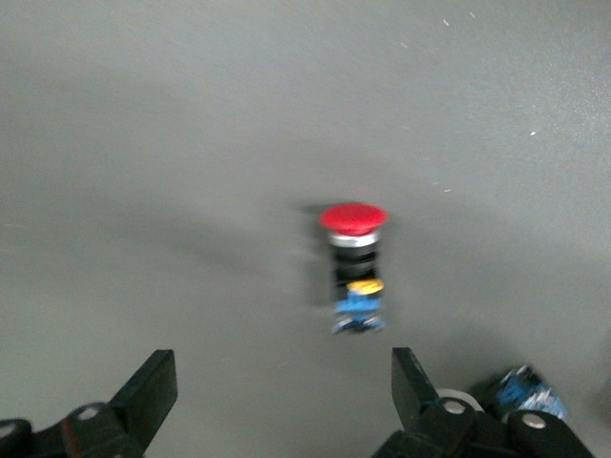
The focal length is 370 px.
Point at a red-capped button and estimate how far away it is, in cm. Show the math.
Location: (355, 219)
Opposite edges: (320, 219), (387, 219)
Span in the image = 387 - 320 = 67 px
Physical span ≈ 4.1 cm
Depth = focal length × physical span / span in the image = 370 × 4.1 / 67 = 22.6 cm
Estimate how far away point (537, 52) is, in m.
0.208
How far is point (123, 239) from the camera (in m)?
0.259
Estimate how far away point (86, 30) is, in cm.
21.5
